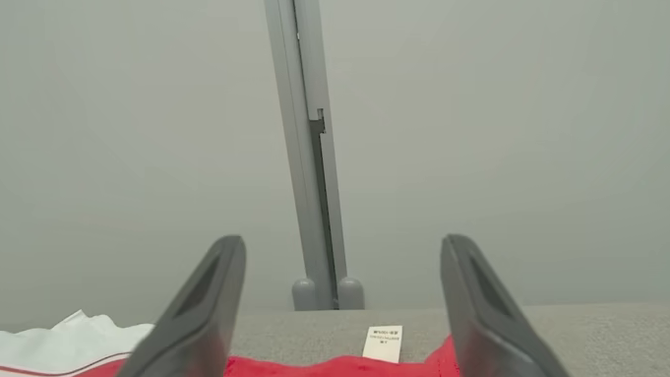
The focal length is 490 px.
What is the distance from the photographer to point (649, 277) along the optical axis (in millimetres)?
651

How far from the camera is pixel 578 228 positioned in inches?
25.51

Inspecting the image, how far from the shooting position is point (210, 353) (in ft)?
0.270

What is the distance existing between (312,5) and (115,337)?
44.9 cm

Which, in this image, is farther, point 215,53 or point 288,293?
point 288,293

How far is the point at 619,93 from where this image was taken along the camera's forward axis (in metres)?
0.594

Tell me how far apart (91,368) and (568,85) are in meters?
0.592

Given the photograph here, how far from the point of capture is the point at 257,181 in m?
0.703

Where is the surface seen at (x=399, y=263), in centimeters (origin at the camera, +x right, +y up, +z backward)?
(9.5, -10.9, -70.5)

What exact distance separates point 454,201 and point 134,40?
49.0 centimetres

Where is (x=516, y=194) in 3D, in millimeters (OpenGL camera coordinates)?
(242, -8, -650)

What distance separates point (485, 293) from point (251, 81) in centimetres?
61.6

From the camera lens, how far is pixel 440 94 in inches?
24.78

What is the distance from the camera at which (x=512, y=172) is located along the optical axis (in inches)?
25.28

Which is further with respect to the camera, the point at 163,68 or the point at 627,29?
the point at 163,68

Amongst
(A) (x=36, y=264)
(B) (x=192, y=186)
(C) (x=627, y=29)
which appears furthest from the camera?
(A) (x=36, y=264)

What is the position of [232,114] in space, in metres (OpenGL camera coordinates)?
(-0.143, 0.103, -0.681)

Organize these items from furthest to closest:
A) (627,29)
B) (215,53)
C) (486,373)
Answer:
(215,53), (627,29), (486,373)

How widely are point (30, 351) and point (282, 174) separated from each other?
38.6 centimetres

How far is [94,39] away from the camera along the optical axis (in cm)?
67.6

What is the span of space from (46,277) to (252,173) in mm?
411

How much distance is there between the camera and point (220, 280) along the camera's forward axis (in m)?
0.092

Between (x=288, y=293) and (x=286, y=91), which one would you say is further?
(x=288, y=293)
